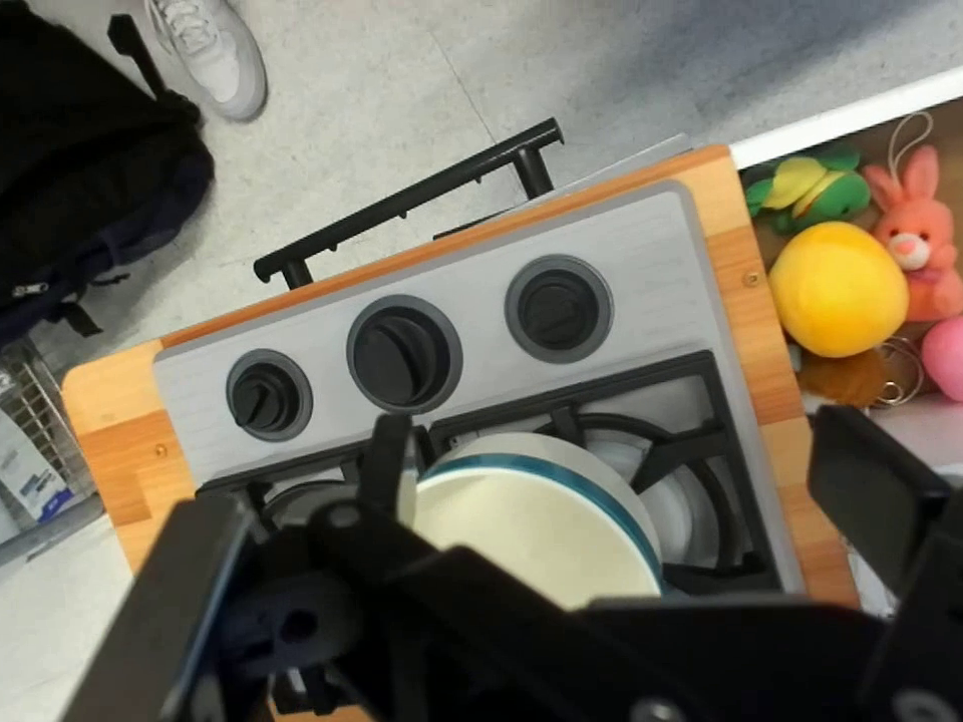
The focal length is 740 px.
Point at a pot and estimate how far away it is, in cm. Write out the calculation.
Position in the image: (531, 526)
Edges: (438, 462), (661, 570)
Size in the image = √((661 - 438)² + (570 - 462)²) = 248 px
True size ≈ 8.9 cm
Distance = focal length × true size / size in the image = 740 × 8.9 / 248 = 26.6 cm
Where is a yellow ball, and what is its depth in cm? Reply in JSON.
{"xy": [837, 289], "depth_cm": 33.2}
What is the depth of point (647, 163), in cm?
33.0
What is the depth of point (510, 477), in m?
0.261
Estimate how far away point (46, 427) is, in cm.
100.0
